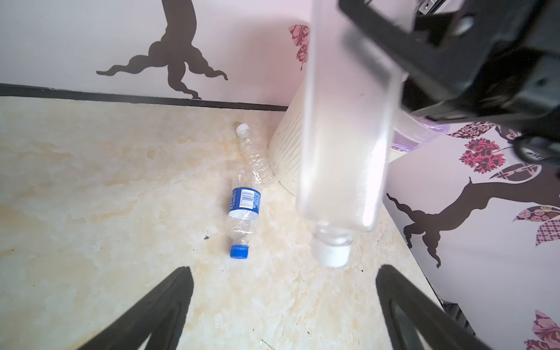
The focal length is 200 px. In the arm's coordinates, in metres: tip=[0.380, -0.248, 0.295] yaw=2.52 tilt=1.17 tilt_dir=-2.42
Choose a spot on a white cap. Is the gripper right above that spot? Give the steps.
White cap: pixel (331, 255)
Going straight down, the gripper lands at: (193, 311)
Offset right in the picture ≈ 0.055 m
Offset up in the picture ≈ 0.021 m
Picture right, in the arm's axes = (cos(yaw), sin(yaw)) = (cos(2.52), sin(2.52)) = (-0.813, 0.582)
Picture up, in the arm's axes = (-sin(yaw), cos(yaw)) = (-0.582, -0.813)
Move = offset right × picture right + offset up × picture up = 0.055 × (-0.813, 0.582) + 0.021 × (-0.582, -0.813) = (-0.057, 0.015) m
Target = tip + move = (0.380, -0.248) + (-0.057, 0.015) = (0.323, -0.233) m
Length of the move = √((-0.057)² + 0.015²) = 0.059 m
Lined up (within 0.02 m)? 0.059 ≥ 0.02, so no
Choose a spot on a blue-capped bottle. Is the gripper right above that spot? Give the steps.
Blue-capped bottle: pixel (243, 206)
Going straight down, the gripper lands at: (193, 311)
Offset right in the picture ≈ 0.042 m
Offset up in the picture ≈ 0.144 m
Picture right, in the arm's axes = (cos(yaw), sin(yaw)) = (cos(2.52), sin(2.52)) = (-0.813, 0.582)
Picture up, in the arm's axes = (-sin(yaw), cos(yaw)) = (-0.582, -0.813)
Move = offset right × picture right + offset up × picture up = 0.042 × (-0.813, 0.582) + 0.144 × (-0.582, -0.813) = (-0.118, -0.093) m
Target = tip + move = (0.380, -0.248) + (-0.118, -0.093) = (0.262, -0.341) m
Length of the move = √((-0.118)² + (-0.093)²) = 0.150 m
Lined up (within 0.02 m)? 0.150 ≥ 0.02, so no
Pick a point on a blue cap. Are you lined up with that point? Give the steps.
Blue cap: pixel (240, 250)
Going straight down, the gripper lands at: (193, 311)
Offset right in the picture ≈ 0.050 m
Offset up in the picture ≈ 0.079 m
Picture right, in the arm's axes = (cos(yaw), sin(yaw)) = (cos(2.52), sin(2.52)) = (-0.813, 0.582)
Picture up, in the arm's axes = (-sin(yaw), cos(yaw)) = (-0.582, -0.813)
Move = offset right × picture right + offset up × picture up = 0.050 × (-0.813, 0.582) + 0.079 × (-0.582, -0.813) = (-0.087, -0.035) m
Target = tip + move = (0.380, -0.248) + (-0.087, -0.035) = (0.293, -0.283) m
Length of the move = √((-0.087)² + (-0.035)²) = 0.094 m
Lined up (within 0.02 m)? 0.094 ≥ 0.02, so no
